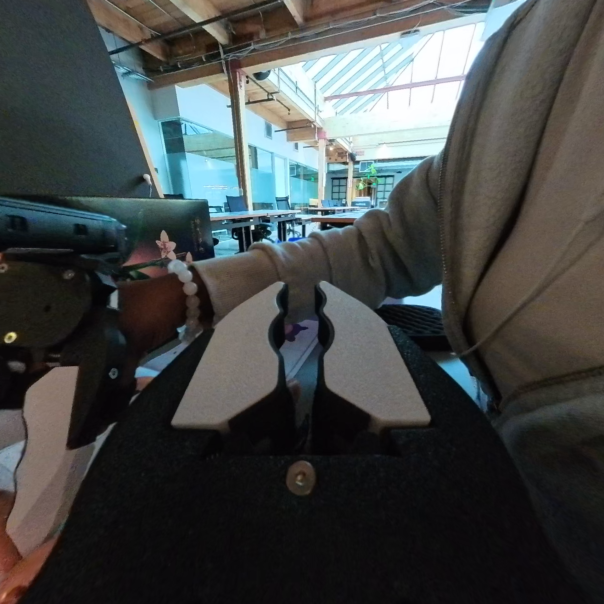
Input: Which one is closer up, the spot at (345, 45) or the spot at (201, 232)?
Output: The spot at (201, 232)
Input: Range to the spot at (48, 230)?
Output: Around 13 cm
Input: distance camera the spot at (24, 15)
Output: Around 31 cm
